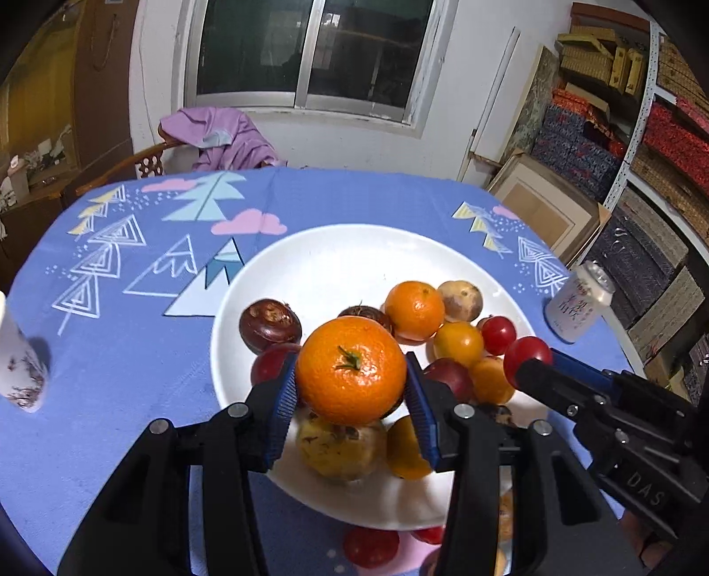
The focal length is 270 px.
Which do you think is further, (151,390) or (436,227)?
(436,227)

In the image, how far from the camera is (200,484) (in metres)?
0.111

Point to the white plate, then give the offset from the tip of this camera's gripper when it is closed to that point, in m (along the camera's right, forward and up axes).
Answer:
[319, 266], offset (-0.027, 0.111, 0.058)

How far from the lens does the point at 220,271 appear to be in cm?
23.4

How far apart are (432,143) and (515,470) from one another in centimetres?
141.0

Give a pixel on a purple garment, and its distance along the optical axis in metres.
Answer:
(222, 142), 0.719 metres

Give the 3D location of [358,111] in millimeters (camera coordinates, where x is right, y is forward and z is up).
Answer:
(37, 1103, 865)

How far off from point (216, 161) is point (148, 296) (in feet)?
2.493

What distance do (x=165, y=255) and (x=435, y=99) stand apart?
1294mm

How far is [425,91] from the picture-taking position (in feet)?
3.357

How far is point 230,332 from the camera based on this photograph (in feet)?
0.528

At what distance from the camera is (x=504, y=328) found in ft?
0.591

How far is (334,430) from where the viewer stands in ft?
0.373

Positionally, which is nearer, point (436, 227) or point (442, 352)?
point (442, 352)

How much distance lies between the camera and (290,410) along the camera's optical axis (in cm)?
9.5

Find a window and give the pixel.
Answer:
(310,53)

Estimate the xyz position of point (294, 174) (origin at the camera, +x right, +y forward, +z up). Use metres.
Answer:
(-0.087, 0.385, 0.180)

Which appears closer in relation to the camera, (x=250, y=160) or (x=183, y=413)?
(x=183, y=413)

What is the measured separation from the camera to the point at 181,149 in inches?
34.84

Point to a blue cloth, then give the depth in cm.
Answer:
(146, 368), 15.5 cm

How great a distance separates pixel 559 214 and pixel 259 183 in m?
1.195
